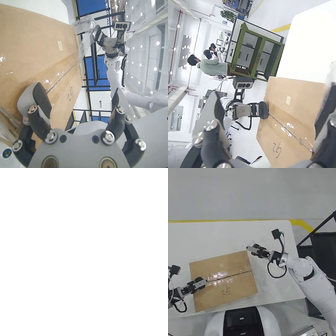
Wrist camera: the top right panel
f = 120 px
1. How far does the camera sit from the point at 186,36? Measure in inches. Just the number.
262.4
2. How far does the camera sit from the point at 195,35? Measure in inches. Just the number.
264.5
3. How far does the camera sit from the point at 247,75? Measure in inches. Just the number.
81.6
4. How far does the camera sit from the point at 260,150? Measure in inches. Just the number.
83.8
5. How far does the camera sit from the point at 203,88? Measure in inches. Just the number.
260.6
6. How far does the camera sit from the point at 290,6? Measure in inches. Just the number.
90.0
